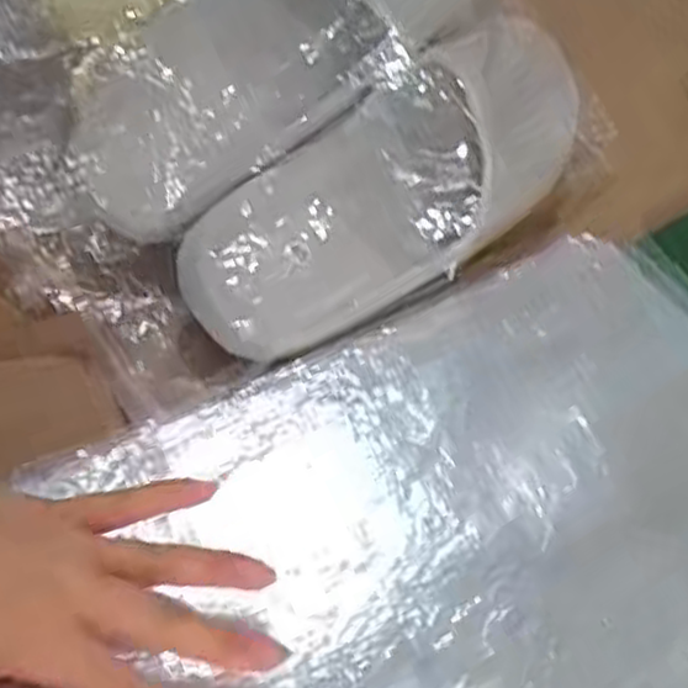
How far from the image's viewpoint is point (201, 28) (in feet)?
1.55

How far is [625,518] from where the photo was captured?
0.41m

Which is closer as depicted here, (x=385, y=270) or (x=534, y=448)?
(x=534, y=448)

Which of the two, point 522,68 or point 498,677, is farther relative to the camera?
point 522,68

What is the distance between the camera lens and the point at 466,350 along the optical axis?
1.531 feet

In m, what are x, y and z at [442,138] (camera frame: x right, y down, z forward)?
(0.052, -0.109, 0.479)

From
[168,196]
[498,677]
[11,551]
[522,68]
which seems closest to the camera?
[11,551]

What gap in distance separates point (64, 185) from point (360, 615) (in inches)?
9.67

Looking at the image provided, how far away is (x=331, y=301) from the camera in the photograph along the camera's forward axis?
0.47m

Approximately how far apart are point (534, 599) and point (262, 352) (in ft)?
0.56

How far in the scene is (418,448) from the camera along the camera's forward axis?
16.66 inches

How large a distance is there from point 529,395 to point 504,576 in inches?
3.88

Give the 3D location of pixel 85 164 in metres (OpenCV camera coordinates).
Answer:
(-0.123, -0.085, 0.433)

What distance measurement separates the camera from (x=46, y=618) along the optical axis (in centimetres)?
32.2

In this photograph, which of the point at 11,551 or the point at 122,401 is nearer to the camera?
the point at 11,551

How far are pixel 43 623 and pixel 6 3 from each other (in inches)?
10.73

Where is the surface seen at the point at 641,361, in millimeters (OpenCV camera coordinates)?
(156, 9, 472)

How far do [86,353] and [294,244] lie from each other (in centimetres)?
11.7

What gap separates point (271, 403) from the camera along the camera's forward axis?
432 millimetres

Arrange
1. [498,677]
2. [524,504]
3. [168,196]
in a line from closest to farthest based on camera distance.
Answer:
1. [498,677]
2. [524,504]
3. [168,196]

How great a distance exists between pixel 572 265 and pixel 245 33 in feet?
0.73

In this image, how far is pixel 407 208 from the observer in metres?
0.49

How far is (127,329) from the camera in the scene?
463 millimetres
